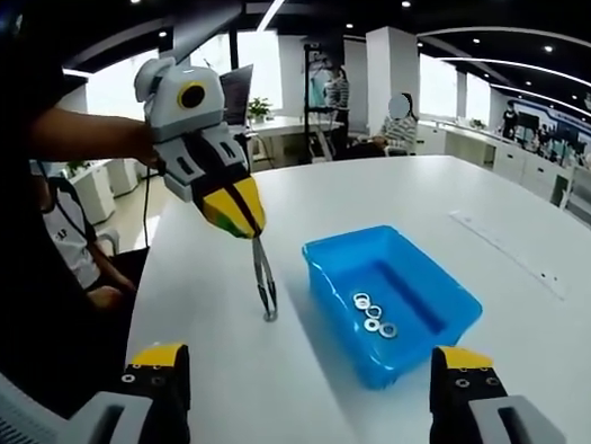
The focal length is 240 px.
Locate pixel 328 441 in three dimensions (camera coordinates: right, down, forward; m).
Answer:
(0.021, 0.163, 0.121)

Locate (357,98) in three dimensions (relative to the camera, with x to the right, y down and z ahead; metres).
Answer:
(1.097, -2.316, 3.908)

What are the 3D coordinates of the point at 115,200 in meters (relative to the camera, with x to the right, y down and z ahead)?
(-3.042, -0.442, 3.174)

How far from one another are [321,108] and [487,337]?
189.1 cm

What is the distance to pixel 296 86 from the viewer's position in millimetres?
3828

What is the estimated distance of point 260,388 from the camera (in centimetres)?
16.7

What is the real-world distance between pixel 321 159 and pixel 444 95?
13.023ft

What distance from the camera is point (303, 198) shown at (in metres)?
0.514

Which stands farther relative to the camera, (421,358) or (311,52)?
(311,52)

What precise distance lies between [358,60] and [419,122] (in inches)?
73.56

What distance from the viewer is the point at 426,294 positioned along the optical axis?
0.226 meters

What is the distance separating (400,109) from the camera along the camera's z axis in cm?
192.3

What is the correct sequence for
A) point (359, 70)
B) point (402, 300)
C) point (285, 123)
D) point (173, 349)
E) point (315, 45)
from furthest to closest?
point (359, 70) → point (285, 123) → point (315, 45) → point (402, 300) → point (173, 349)

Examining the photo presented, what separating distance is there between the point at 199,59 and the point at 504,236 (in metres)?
4.457

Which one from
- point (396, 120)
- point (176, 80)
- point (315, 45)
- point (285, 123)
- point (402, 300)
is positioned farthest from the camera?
point (285, 123)

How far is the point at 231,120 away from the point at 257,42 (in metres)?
3.849

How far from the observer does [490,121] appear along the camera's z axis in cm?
407.6

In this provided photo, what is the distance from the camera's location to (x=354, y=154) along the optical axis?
2.319 m

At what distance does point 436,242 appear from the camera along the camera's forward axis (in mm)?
338

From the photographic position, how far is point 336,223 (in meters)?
0.410

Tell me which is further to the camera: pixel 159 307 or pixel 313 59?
pixel 313 59

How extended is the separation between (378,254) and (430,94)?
17.224 ft
